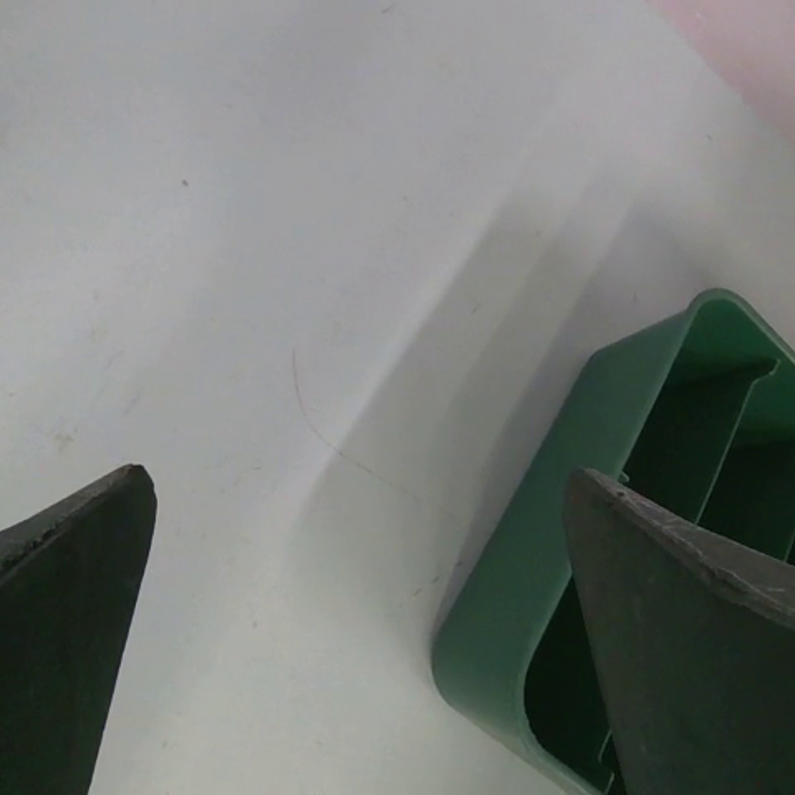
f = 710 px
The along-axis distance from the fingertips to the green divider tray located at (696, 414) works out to 0.145 m.
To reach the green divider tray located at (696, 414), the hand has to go right.
